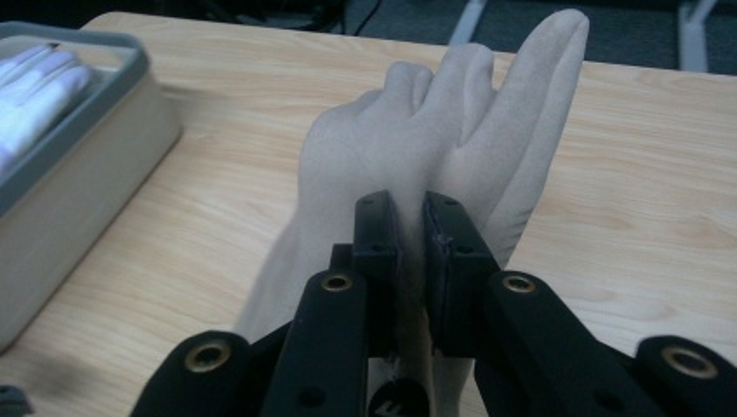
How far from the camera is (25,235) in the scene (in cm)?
24.8

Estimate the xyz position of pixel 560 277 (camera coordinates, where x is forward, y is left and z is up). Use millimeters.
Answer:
(251, -129, -46)

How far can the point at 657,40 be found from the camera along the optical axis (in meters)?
1.291

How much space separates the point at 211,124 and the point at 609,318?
0.370m

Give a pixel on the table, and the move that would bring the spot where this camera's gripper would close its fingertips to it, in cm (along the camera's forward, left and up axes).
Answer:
(661, 148), offset (19.0, -22.8, 5.5)

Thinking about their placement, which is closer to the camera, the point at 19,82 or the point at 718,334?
the point at 718,334

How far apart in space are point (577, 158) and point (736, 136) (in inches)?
5.01

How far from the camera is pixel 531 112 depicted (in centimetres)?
14.2

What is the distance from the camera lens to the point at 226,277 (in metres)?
0.277

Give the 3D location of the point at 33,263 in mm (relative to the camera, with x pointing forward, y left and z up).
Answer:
(259, 230, -38)

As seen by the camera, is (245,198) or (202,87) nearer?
(245,198)

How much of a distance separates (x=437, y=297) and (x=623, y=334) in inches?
8.06

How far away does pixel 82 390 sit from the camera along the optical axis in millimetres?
241

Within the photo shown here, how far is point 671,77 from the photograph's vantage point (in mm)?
349

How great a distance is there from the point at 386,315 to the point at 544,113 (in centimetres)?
10.8

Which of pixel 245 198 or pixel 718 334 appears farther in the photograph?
pixel 245 198

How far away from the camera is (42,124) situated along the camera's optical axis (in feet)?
0.940

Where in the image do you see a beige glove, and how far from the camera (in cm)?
(452, 148), 15.0 cm

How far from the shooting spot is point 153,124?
32.9 cm
